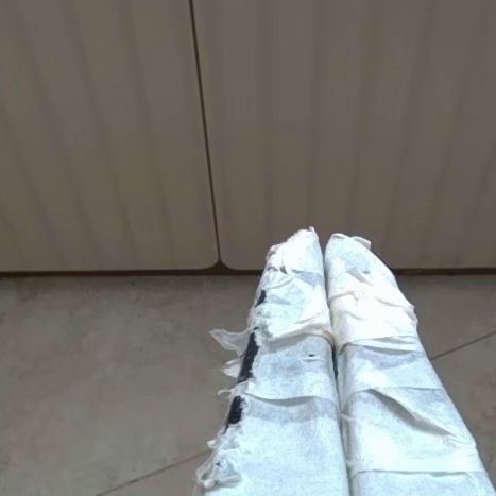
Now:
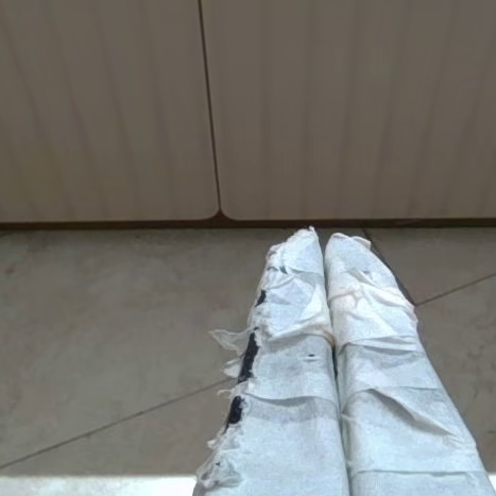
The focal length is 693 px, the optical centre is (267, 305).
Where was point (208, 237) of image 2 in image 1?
[207, 284]
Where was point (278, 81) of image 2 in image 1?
[282, 133]
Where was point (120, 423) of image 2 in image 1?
[113, 491]
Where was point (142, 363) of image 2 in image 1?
[137, 425]
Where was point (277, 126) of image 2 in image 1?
[281, 178]
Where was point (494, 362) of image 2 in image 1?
out of view
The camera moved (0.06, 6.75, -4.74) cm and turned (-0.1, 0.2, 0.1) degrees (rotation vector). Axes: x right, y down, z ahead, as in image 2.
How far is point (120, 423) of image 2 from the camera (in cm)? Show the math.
In image 1: (113, 491)
Lens distortion: small
With the camera's turn undone = (113, 491) rotated by (0.1, -0.2, -0.1) degrees = (111, 490)
Shift in y = 490 − 423 = 67 px
Pixels from centre = 490 − 305 = 185 px
Depth = (focal length × move down − pixels from centre × move ahead) / shift = (693 × 6.75 − 185 × (-4.74)) / 67 = (4677.75 − (-876.9)) / 67 = 5554.65 / 67 = 82.9 cm
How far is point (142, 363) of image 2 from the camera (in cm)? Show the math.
In image 1: (137, 425)
Lens distortion: small
With the camera's turn undone = (137, 425) rotated by (0.1, -0.2, -0.1) degrees = (135, 424)
Shift in y = 424 − 363 = 61 px
Pixels from centre = 424 − 305 = 119 px
Depth = (focal length × move down − pixels from centre × move ahead) / shift = (693 × 6.75 − 119 × (-4.74)) / 61 = (4677.75 − (-564.06)) / 61 = 5241.81 / 61 = 85.9 cm
